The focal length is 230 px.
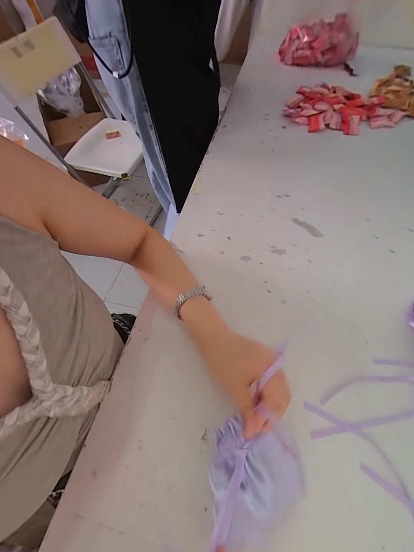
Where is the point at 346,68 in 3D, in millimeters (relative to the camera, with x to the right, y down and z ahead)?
(451, -668, 743)

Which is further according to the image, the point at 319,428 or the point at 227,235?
the point at 227,235

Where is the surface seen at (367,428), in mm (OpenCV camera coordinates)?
(209, 199, 295)

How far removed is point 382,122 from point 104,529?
96.8 centimetres

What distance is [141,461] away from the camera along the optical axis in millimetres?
283

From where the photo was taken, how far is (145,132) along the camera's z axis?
1.916ft

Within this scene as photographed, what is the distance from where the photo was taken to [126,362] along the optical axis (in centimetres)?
34.0

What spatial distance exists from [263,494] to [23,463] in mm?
214

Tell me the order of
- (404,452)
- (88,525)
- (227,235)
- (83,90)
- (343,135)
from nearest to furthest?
(88,525), (404,452), (227,235), (343,135), (83,90)

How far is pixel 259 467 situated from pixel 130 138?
1.228 meters

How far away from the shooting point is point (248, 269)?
0.413 metres

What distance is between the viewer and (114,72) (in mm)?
474

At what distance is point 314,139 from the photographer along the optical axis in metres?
0.618

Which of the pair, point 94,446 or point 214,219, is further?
point 214,219

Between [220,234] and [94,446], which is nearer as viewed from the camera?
[94,446]

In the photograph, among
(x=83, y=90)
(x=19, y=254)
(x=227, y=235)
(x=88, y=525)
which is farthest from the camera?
(x=83, y=90)

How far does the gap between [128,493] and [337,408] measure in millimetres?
279

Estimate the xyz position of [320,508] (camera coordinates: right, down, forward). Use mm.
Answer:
(130, 265, 258)

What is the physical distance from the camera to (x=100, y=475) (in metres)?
0.277

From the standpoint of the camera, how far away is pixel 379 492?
26.4cm

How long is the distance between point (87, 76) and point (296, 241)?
142.1 centimetres

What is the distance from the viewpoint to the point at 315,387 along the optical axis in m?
0.322

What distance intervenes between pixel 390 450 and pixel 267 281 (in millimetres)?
269
